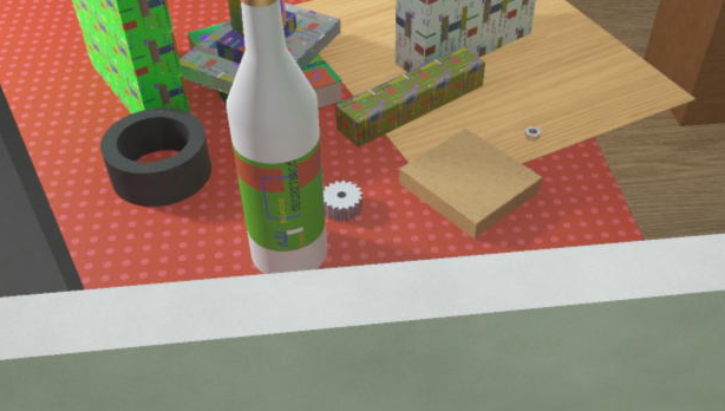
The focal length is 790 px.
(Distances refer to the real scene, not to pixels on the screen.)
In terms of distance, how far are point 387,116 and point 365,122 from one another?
3.3 cm

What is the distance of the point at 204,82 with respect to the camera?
3.100ft

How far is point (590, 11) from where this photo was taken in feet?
9.074

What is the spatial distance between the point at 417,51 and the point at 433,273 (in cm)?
79.3

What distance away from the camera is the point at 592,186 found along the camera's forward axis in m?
0.862

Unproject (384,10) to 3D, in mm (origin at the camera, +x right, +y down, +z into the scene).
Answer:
(31, -279, 1127)

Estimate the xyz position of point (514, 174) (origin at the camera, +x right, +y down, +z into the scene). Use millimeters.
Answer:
(163, -34, 841)

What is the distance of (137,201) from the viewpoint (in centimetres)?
84.5

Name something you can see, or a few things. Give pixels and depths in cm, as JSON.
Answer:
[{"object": "gear", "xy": [343, 201], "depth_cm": 82.2}, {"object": "box", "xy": [470, 182], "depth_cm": 83.2}, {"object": "bottle", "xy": [275, 137], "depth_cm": 64.8}]

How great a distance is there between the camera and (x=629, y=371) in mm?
231

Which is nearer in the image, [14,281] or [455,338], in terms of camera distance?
[455,338]

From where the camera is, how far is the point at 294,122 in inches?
25.44

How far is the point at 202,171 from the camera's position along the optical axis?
858 mm

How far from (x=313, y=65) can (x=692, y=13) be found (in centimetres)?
159.0

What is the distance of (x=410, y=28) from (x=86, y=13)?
0.381 meters

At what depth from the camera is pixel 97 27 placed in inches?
36.28
